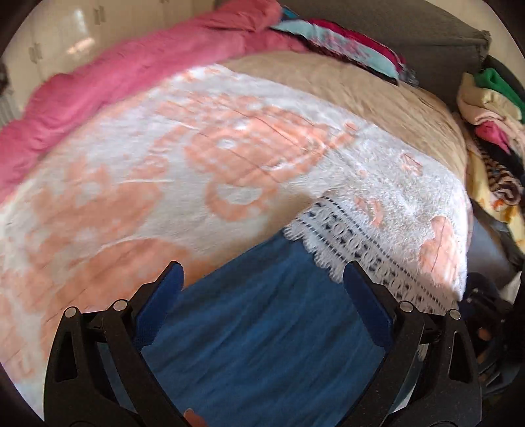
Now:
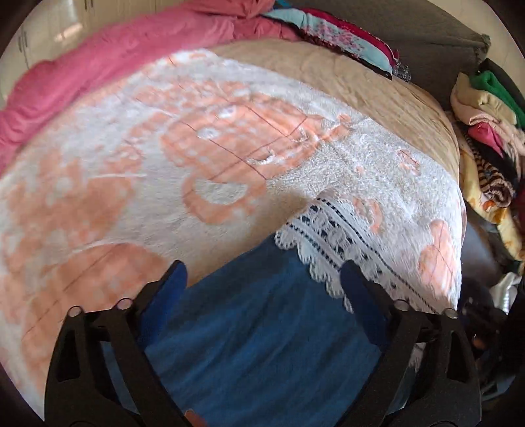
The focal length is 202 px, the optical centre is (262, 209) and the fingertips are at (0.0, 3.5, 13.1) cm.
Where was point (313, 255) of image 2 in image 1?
[318, 246]
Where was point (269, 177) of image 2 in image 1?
[280, 181]
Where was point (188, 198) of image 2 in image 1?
[210, 200]
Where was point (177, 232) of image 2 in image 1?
[201, 228]
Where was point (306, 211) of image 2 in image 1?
[312, 207]
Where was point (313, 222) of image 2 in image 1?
[318, 216]
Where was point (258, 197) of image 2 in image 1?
[271, 198]
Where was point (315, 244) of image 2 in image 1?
[320, 236]
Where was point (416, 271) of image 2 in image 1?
[416, 262]
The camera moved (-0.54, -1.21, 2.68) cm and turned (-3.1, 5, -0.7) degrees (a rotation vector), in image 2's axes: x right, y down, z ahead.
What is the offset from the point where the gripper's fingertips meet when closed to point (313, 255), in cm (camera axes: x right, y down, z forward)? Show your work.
Match in image 1: (318, 246)
Lens distortion: small
Without the rotation = (318, 246) rotated by (3.1, -5, 0.7) degrees = (299, 235)
Shift in y = 235 − 255 = -20 px
Pixels from centre = 235 − 209 = 26 px
Depth = (focal length × move down − pixels from centre × move ahead) / shift = (202 × (-1.21) − 26 × 2.68) / (-20) = (-244.42 − 69.68) / (-20) = -314.1 / (-20) = 15.7 cm
Right of the camera ≈ 4.2 cm
Down from the camera ≈ 3.8 cm
From the fingertips = (right, down, depth) − fingertips = (4.2, 3.8, 15.7) − (0.0, 3.5, 13.1) = (4.2, 0.3, 2.6) cm
Would closing now pinch that exact spot? no
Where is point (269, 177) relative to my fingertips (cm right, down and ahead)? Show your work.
Match in image 1: (280, 181)
Lens distortion: small
Without the rotation = (280, 181) rotated by (3.1, -5, 0.7) degrees = (263, 170)
Shift in y = 170 − 177 = -7 px, too small to triangulate
Depth by eye ≈ 19.7 cm
Right of the camera = (x − centre x) × depth / focal length = (269 − 262) × 19.7 / 202 = 0.7 cm
Down from the camera = (y − centre y) × depth / focal length = (177 − 209) × 19.7 / 202 = -3.1 cm
From the fingertips = (right, down, depth) − fingertips = (0.7, -3.1, 19.7) − (0.0, 3.5, 13.1) = (0.7, -6.6, 6.6) cm
Would closing now pinch that exact spot? no
